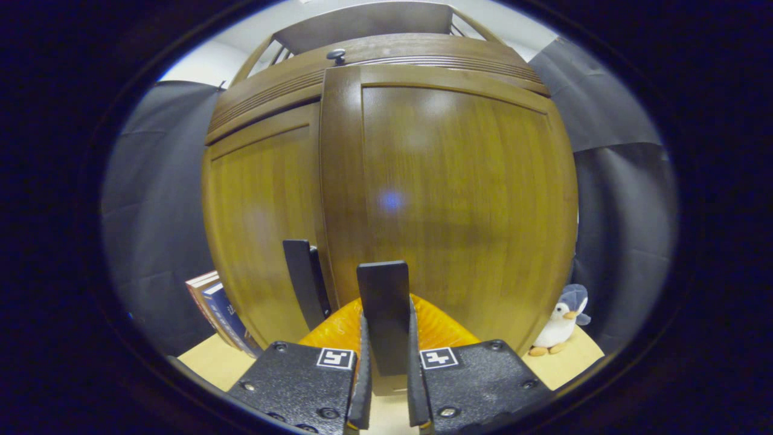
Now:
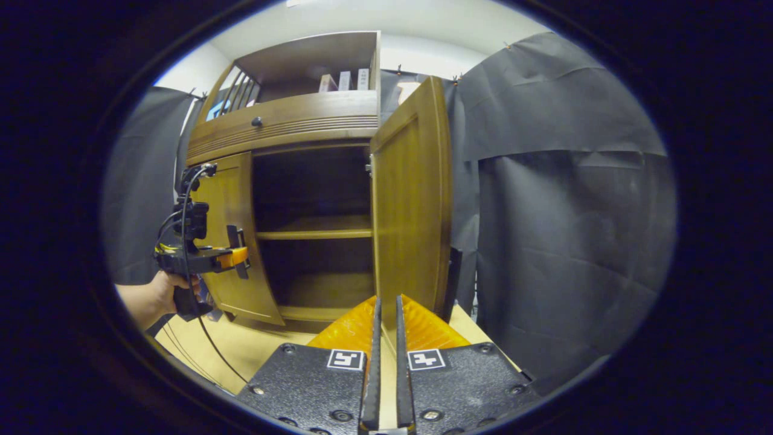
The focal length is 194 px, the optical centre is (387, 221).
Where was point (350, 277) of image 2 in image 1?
hidden
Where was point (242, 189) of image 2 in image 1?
[311, 162]
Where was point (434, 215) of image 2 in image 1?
moved
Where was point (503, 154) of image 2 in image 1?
[604, 145]
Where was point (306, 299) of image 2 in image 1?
hidden
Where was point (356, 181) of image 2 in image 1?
hidden
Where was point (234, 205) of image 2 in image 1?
[290, 199]
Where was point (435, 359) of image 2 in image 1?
on the gripper
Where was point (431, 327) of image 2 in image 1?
on the gripper
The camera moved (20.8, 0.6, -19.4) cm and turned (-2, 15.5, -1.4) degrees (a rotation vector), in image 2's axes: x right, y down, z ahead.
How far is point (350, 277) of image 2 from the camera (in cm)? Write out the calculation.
Same point in image 1: hidden, so can't triangulate
Depth ≈ 76.1 cm
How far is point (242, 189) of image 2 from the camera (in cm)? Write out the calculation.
Same point in image 1: (311, 162)
Lens distortion: too large to triangulate
Depth ≈ 34.9 cm
